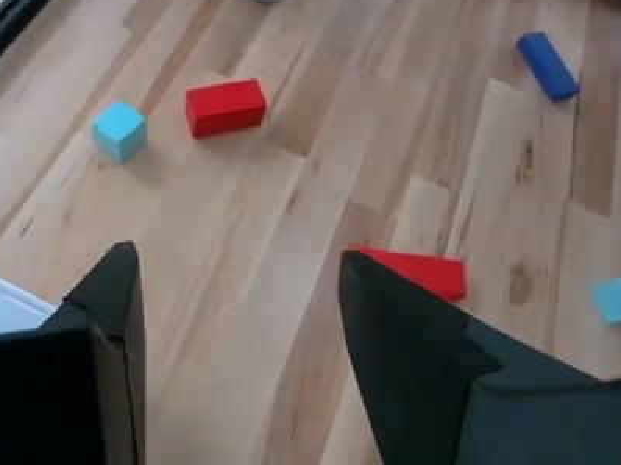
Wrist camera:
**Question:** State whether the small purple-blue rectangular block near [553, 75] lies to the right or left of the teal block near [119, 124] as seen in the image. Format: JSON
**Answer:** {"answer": "right"}

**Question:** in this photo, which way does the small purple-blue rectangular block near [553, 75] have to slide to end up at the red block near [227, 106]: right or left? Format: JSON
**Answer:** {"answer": "left"}

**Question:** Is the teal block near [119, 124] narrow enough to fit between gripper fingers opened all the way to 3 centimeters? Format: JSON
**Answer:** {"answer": false}

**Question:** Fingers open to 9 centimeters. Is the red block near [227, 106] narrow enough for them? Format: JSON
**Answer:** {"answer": true}

